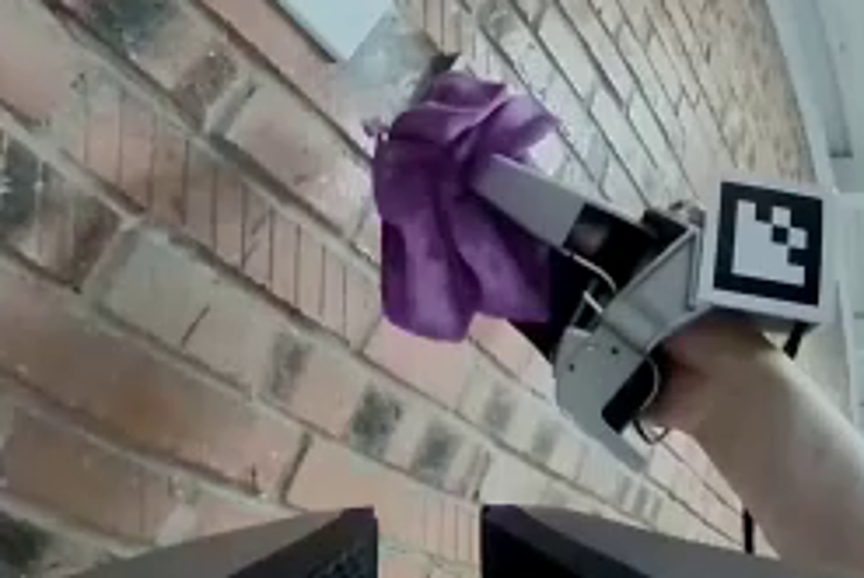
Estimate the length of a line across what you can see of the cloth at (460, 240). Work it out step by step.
Real size ≈ 15.1 cm
Endpoints: (457, 339), (467, 76)
Size in pixels = sqrt((467 - 457)^2 + (339 - 76)^2) = 263 px
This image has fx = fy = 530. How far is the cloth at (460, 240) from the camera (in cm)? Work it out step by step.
Distance from the camera = focal length * real size / size in pixels = 530 * 15.1 / 263 = 30.4 cm
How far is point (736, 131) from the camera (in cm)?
93.3
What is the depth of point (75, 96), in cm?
26.8
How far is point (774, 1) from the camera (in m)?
1.170
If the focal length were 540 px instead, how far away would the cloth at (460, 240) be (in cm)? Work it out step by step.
Distance from the camera = focal length * real size / size in pixels = 540 * 15.1 / 263 = 31.0 cm
